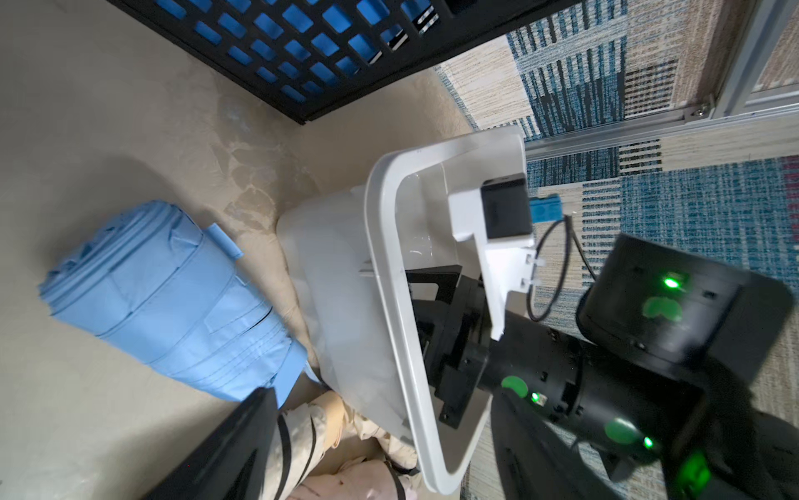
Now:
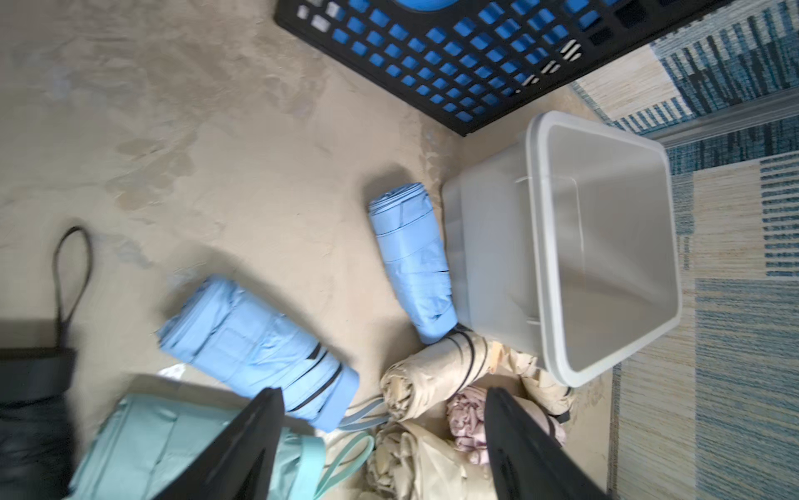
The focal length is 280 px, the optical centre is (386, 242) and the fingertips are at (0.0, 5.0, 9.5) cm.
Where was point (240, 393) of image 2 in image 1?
out of view
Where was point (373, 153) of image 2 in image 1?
[101, 140]
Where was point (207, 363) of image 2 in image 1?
out of view
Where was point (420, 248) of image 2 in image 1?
[196, 319]
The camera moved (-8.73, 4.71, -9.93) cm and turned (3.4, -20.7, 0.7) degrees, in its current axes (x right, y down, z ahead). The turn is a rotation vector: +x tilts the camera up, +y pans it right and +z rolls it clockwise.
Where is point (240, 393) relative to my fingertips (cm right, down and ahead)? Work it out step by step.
In image 1: out of view, so can't triangulate
Depth by eye ~ 20.6 cm
Right of the camera ~ -10.8 cm
Down from the camera ~ 10.4 cm
From the fingertips = (right, down, depth) - fingertips = (-10.8, 10.4, 20.6) - (0.0, 5.0, 9.5) = (-10.8, 5.4, 11.1) cm
Between the fingers? no
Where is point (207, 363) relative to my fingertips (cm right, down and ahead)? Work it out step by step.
In image 1: out of view, so can't triangulate
Depth by eye ~ 18.8 cm
Right of the camera ~ -12.0 cm
Down from the camera ~ 7.6 cm
From the fingertips = (right, down, depth) - fingertips = (-12.0, 7.6, 18.8) - (0.0, 5.0, 9.5) = (-12.0, 2.6, 9.3) cm
Between the fingers? no
